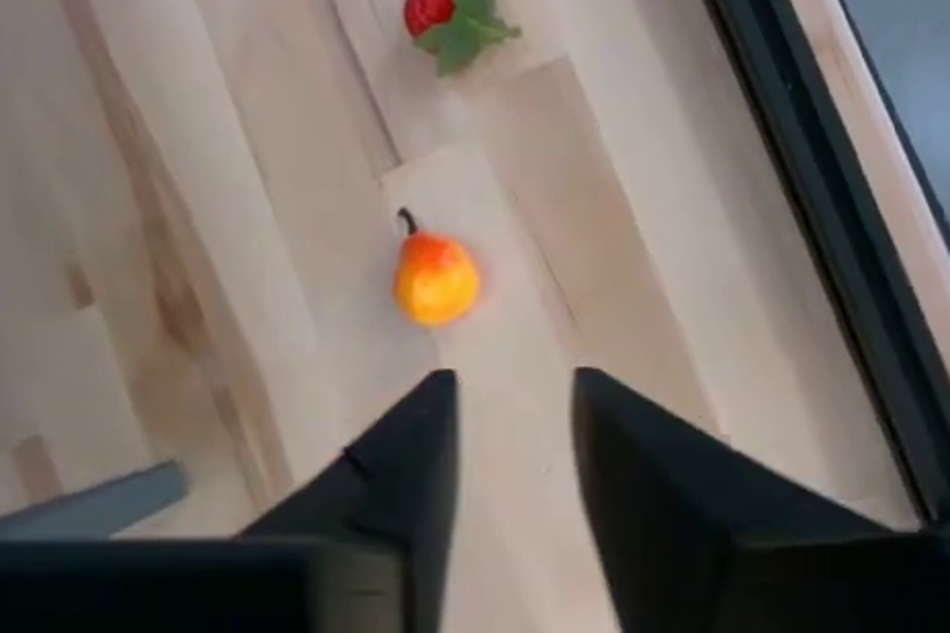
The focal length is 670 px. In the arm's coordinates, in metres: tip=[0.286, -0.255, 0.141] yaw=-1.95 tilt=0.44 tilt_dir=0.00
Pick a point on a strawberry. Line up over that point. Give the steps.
Strawberry: at (433, 3)
Spot straight below the gripper: (560, 359)
Gap right in the picture ≈ -0.042 m
Gap up in the picture ≈ 0.124 m
Picture right, in the arm's axes = (cos(yaw), sin(yaw)) = (cos(-1.95), sin(-1.95)) = (-0.370, -0.929)
Picture up, in the arm's axes = (-sin(yaw), cos(yaw)) = (0.929, -0.370)
Move = gap right × picture right + gap up × picture up = -0.042 × (-0.370, -0.929) + 0.124 × (0.929, -0.370) = (0.131, -0.007) m
Target = tip + move = (0.286, -0.255) + (0.131, -0.007) = (0.417, -0.262) m
Distance to move = √(0.131² + (-0.007)²) = 0.131 m
Lined up already (within 0.02 m)? 0.131 ≥ 0.02, so no
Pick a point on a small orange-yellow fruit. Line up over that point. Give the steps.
Small orange-yellow fruit: at (433, 281)
Spot straight below the gripper: (560, 359)
Gap right in the picture ≈ -0.043 m
Gap up in the picture ≈ 0.028 m
Picture right, in the arm's axes = (cos(yaw), sin(yaw)) = (cos(-1.95), sin(-1.95)) = (-0.370, -0.929)
Picture up, in the arm's axes = (-sin(yaw), cos(yaw)) = (0.929, -0.370)
Move = gap right × picture right + gap up × picture up = -0.043 × (-0.370, -0.929) + 0.028 × (0.929, -0.370) = (0.042, 0.030) m
Target = tip + move = (0.286, -0.255) + (0.042, 0.030) = (0.328, -0.225) m
Distance to move = √(0.042² + 0.030²) = 0.052 m
Lined up already (within 0.02 m)? 0.052 ≥ 0.02, so no
